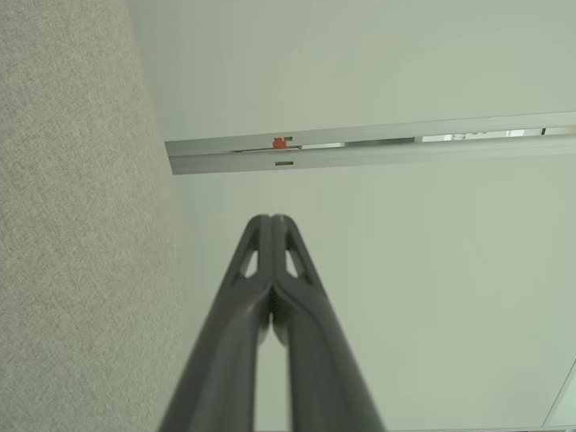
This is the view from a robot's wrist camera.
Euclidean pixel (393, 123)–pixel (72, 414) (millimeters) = 661
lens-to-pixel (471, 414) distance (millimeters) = 1175
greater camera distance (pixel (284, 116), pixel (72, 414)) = pixel (284, 116)
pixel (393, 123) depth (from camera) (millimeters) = 723
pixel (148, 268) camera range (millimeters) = 341
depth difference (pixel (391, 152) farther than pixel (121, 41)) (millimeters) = 439
